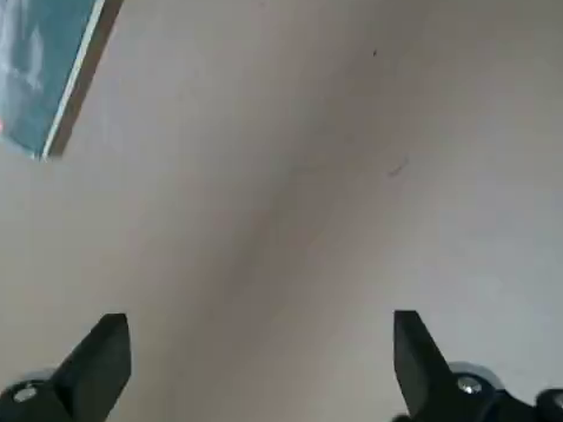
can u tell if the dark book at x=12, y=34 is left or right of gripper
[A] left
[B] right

[A] left

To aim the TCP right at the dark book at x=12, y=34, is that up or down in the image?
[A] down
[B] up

[B] up

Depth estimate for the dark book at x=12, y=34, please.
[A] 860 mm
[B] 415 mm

[B] 415 mm

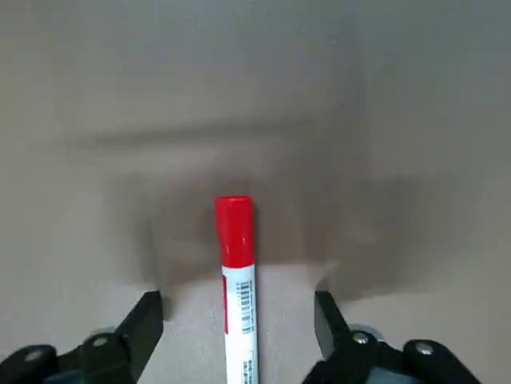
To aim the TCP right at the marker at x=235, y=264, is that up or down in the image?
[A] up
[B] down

[A] up

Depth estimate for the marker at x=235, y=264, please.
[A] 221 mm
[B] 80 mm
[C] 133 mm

[C] 133 mm

